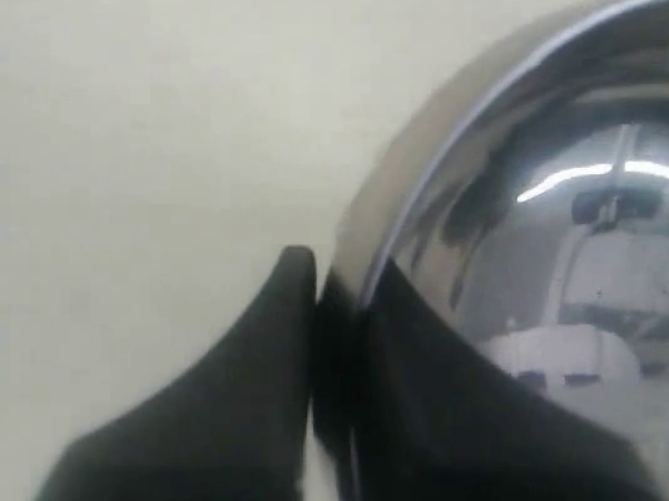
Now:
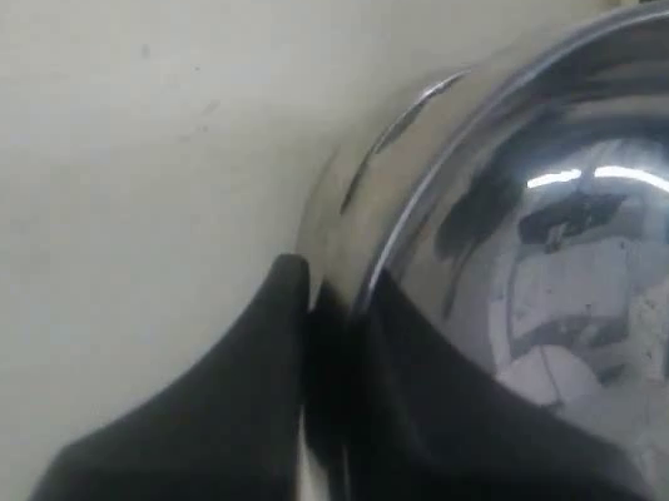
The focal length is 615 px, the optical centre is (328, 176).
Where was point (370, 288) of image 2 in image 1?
moved
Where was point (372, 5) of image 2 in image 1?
out of view
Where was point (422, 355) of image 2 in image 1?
on the gripper
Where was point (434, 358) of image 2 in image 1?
on the gripper
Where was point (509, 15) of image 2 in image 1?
out of view
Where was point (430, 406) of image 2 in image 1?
on the gripper
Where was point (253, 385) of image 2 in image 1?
on the gripper
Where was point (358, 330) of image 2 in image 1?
on the gripper
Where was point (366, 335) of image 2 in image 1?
on the gripper
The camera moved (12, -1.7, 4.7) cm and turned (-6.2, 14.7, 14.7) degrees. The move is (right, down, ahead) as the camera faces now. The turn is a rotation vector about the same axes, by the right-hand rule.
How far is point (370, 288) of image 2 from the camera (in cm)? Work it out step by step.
Match in image 1: it moved, so can't triangulate
Depth ≈ 10.2 cm
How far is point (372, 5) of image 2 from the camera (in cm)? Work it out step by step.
Match in image 1: out of view, so can't triangulate
Depth ≈ 23.3 cm
